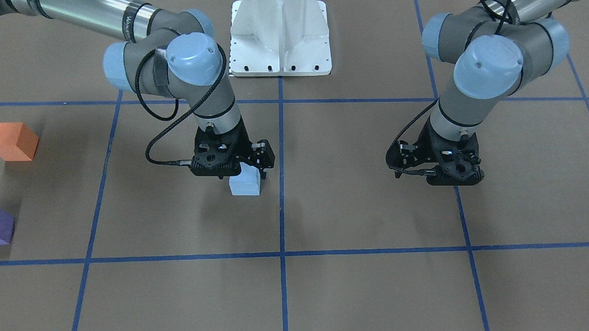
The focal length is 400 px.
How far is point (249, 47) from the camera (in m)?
1.049
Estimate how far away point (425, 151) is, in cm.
67.9
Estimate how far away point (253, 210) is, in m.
0.872
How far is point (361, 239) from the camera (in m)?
0.855
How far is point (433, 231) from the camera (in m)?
0.876
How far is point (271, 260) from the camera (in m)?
0.824
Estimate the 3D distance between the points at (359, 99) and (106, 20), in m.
0.577
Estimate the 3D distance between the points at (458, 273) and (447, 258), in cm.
3.6
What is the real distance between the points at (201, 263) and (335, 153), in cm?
39.5
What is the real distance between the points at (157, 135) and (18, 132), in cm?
28.0
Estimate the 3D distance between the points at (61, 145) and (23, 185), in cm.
11.7
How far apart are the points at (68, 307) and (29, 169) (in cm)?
34.0
